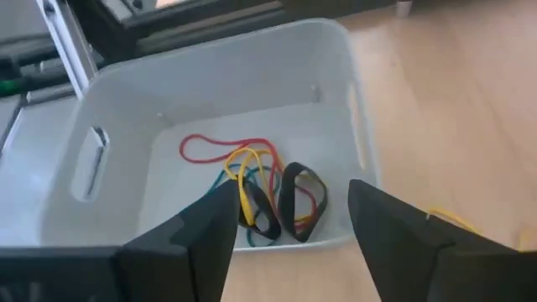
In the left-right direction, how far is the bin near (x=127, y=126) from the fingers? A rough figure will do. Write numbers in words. left by five inches
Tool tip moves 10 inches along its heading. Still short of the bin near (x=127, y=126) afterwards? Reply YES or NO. NO
